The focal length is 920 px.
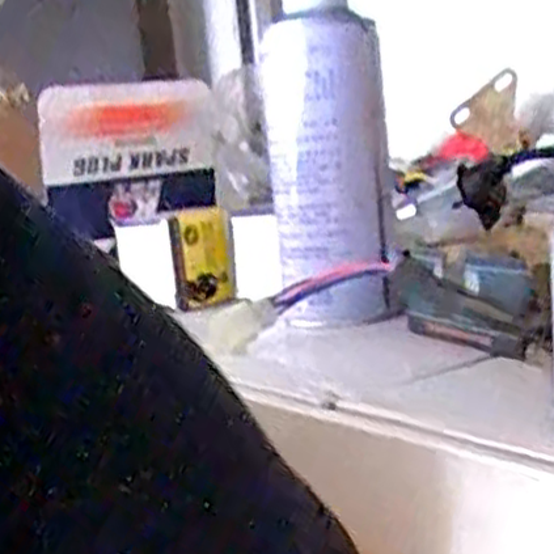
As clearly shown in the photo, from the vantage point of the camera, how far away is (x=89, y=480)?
34.0 cm

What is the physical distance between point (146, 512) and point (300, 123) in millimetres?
233

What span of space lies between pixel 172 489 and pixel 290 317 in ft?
0.705

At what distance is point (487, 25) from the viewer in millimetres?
933

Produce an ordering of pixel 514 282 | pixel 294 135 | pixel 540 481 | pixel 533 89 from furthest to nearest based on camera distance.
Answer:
pixel 533 89, pixel 294 135, pixel 514 282, pixel 540 481

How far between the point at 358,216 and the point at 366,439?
0.214 metres

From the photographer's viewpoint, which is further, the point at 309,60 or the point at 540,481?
the point at 309,60

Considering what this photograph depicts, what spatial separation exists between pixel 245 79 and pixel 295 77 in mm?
758

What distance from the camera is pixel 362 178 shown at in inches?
19.47

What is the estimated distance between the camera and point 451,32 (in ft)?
3.281

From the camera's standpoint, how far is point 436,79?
1.123 meters

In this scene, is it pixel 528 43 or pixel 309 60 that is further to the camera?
pixel 528 43

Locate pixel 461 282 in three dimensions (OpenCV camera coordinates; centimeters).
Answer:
(7.9, 0.2, 38.9)

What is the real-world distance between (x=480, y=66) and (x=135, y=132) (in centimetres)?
49.2

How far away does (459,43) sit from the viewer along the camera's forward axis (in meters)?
1.010

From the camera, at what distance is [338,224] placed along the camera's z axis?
485mm

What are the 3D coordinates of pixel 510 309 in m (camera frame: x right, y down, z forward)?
(0.091, 0.013, 0.356)

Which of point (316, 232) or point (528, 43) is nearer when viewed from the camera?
point (316, 232)

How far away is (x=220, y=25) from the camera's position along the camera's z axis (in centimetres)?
128.2

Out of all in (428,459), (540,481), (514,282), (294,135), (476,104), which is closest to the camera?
(540,481)

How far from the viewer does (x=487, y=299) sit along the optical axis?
1.212 ft

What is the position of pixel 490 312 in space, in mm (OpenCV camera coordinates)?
(86, 14, 367)

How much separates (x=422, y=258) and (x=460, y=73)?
0.694 meters
